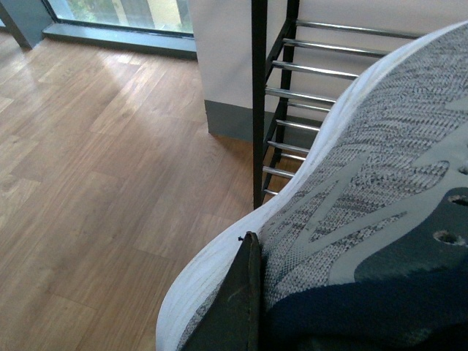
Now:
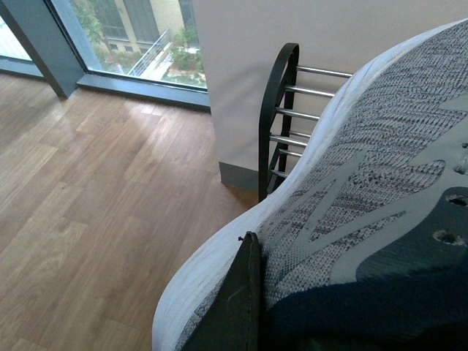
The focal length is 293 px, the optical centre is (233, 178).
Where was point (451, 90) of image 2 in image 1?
moved
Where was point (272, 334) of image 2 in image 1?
on the gripper
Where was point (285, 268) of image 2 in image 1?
on the gripper
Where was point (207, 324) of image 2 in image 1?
on the gripper
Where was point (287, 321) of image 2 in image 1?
on the gripper
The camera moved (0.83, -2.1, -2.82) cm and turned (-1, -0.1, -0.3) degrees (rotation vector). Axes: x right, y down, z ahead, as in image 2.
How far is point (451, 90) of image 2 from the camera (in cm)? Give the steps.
Match in image 1: it moved, so can't triangulate
Depth by eye ≈ 9.8 cm
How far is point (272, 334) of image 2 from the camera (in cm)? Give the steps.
Match in image 1: it moves with the camera, so can't triangulate
Depth by eye ≈ 6.5 cm
